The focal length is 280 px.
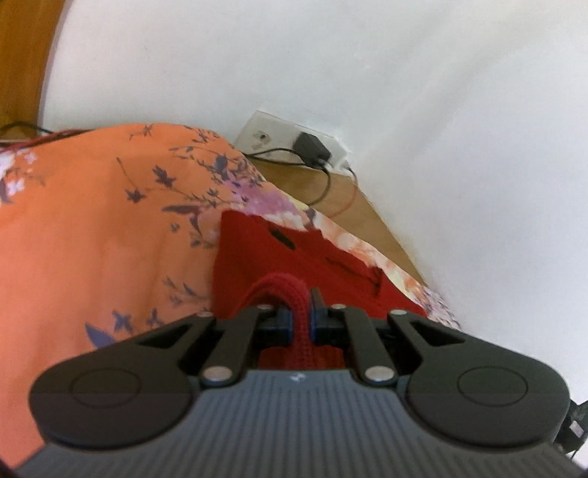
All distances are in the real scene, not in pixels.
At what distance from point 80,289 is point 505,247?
76.1cm

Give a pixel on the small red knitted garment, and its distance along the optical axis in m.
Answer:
(295, 258), 0.343 m

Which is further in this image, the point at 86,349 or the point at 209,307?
the point at 209,307

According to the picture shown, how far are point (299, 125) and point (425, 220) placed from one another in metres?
0.397

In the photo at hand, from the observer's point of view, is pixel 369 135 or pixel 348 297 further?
pixel 369 135

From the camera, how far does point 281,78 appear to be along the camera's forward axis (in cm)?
38.3

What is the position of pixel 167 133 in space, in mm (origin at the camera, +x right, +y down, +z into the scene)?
(-169, -138, 320)

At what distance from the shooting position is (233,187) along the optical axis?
0.386 m

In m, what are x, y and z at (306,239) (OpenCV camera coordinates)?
(0.018, 0.000, 0.413)

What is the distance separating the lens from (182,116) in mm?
349

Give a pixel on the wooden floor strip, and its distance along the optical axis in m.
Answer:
[350,206], 0.655 m

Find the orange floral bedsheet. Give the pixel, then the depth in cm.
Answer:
(90,239), 21.1 cm

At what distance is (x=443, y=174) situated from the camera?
605mm

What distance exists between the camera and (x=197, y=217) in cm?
32.0

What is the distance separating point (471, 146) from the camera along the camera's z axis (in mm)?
548

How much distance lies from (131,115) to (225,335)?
0.349 m

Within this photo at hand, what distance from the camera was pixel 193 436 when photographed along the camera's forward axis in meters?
0.040

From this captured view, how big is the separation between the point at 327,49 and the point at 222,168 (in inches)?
10.05

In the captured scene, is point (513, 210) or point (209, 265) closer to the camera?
point (209, 265)

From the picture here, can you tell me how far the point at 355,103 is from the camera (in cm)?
51.6
